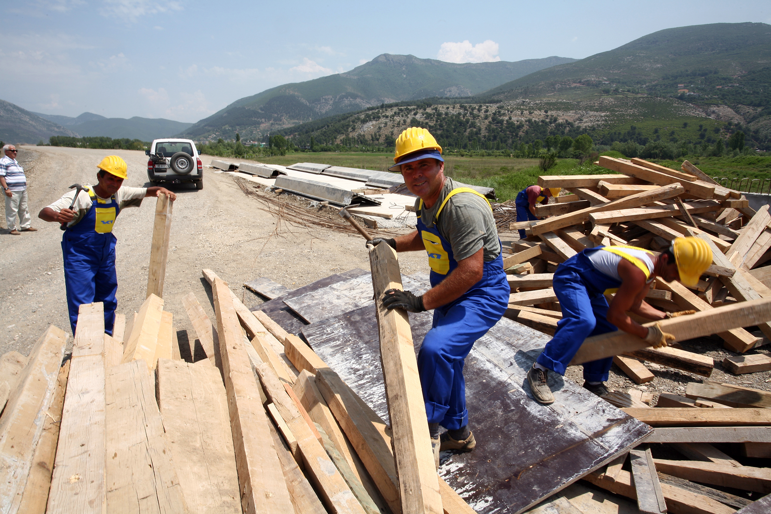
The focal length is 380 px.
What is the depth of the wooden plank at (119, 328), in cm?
341.2
